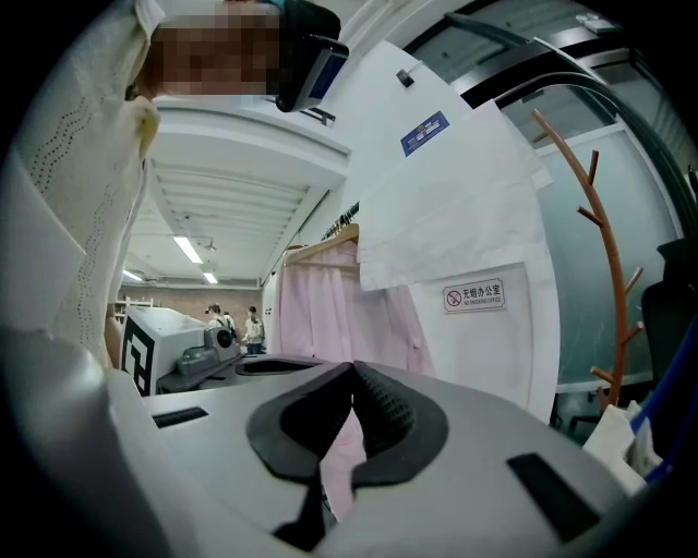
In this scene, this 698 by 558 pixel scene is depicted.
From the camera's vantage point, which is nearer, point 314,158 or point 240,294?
point 314,158

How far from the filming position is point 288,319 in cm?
35.2

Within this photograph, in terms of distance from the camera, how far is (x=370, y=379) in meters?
0.093

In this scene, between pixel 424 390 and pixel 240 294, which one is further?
pixel 240 294

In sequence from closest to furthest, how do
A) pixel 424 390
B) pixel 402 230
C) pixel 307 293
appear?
1. pixel 424 390
2. pixel 402 230
3. pixel 307 293

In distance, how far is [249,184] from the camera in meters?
1.550

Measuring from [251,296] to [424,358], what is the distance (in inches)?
244.73

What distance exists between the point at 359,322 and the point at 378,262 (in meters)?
0.178

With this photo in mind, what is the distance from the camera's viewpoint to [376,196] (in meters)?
0.419

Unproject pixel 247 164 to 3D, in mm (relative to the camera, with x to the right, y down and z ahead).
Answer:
(-865, -947, 1046)

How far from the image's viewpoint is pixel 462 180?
0.226m

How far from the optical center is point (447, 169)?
9.75 inches

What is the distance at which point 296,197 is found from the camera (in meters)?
1.929

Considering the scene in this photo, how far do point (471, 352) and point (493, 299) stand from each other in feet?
0.751

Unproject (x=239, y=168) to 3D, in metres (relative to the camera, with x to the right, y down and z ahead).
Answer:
(-0.959, -0.942, 1.072)

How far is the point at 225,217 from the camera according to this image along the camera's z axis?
2006 mm

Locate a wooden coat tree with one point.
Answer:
[611,250]

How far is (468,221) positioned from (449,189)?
75 millimetres
